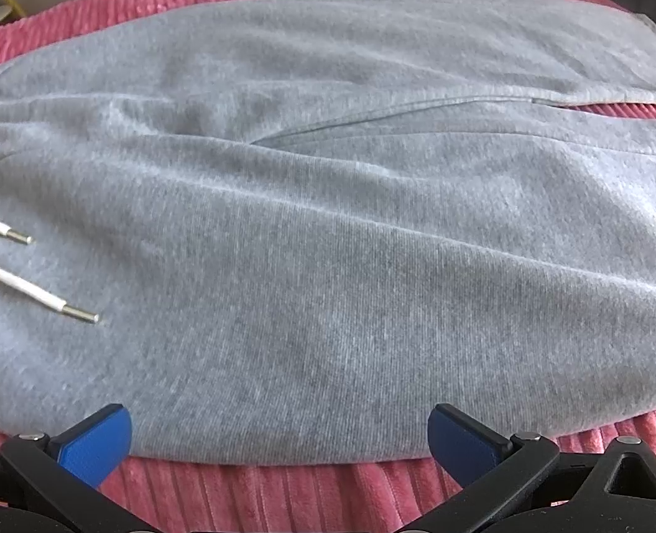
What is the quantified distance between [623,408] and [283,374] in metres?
0.180

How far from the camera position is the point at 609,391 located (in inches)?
8.11

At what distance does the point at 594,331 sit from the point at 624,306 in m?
0.026

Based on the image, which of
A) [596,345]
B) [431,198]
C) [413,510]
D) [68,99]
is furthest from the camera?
[68,99]

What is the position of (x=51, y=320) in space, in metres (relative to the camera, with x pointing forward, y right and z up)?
(0.230, -0.156, -0.029)

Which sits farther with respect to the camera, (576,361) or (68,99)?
(68,99)

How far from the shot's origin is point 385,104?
328 millimetres

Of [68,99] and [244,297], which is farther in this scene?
[68,99]

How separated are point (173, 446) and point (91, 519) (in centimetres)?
14.4

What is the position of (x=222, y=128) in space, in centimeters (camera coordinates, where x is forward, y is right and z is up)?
(31.2, -7.2, 9.7)

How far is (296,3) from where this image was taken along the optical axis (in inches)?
17.69

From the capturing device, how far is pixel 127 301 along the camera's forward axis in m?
0.241

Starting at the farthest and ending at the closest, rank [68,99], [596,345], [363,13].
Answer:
[363,13]
[68,99]
[596,345]

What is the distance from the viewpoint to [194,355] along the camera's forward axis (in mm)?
222

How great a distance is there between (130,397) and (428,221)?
0.191 metres

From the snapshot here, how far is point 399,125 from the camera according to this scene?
328 mm

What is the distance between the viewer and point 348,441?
198 mm

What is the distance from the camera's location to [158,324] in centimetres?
23.3

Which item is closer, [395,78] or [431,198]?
[431,198]

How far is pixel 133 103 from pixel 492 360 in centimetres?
30.7

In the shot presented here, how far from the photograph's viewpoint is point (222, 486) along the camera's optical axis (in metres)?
0.190

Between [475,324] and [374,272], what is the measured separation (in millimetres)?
58

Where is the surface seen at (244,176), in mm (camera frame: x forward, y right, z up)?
(290, -52, 57)
